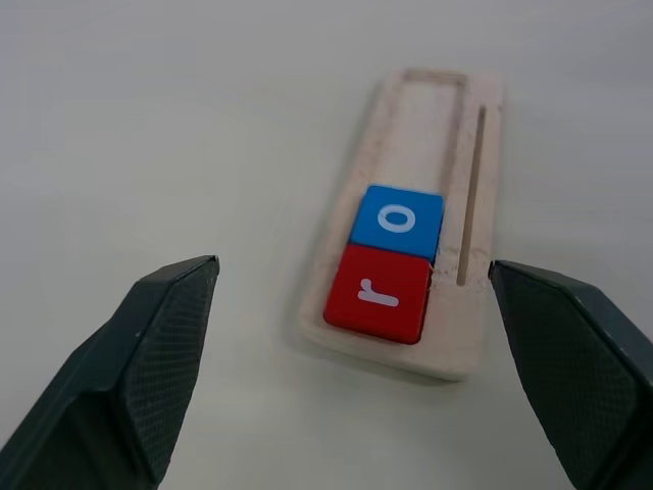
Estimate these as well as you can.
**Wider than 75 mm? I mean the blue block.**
no

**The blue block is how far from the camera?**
Close to 151 mm.

